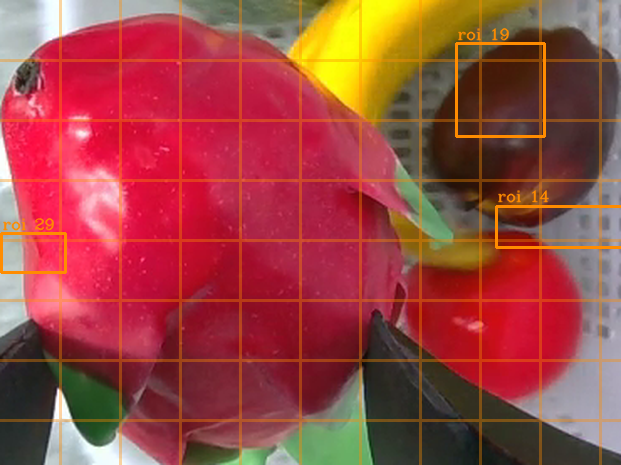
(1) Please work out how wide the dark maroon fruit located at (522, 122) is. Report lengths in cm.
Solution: roughly 7.2 centimeters
